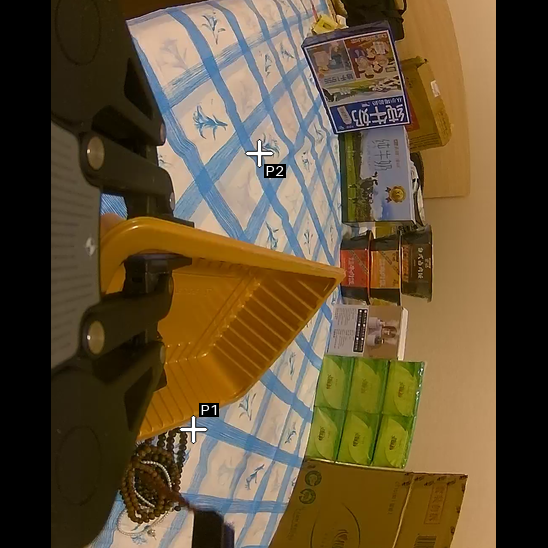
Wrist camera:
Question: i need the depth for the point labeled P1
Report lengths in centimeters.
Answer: 34.7cm

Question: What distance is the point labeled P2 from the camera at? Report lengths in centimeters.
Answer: 46.3cm

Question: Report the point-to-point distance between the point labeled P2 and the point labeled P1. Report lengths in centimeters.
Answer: 40.6cm

